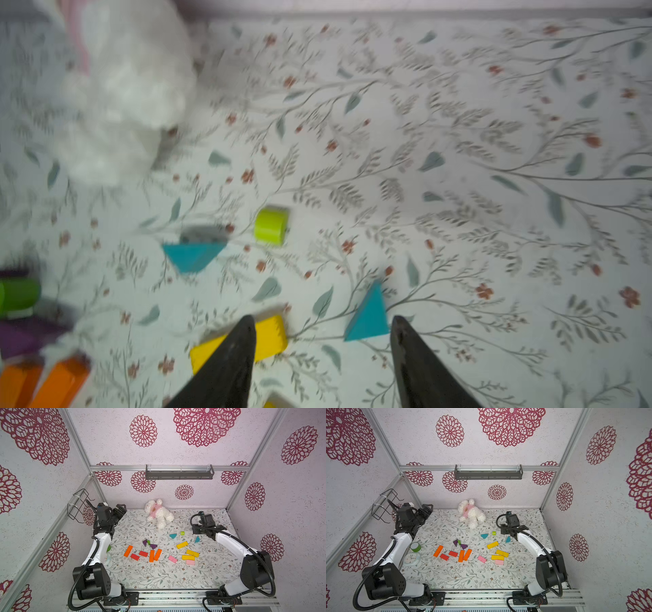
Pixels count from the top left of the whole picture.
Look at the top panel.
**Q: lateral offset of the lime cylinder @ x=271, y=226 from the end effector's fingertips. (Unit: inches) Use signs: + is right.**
-2.2

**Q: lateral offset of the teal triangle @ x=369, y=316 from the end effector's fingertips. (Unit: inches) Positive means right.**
+1.5

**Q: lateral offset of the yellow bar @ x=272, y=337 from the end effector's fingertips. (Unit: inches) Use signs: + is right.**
-2.0

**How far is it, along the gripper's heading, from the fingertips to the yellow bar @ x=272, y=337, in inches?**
3.0

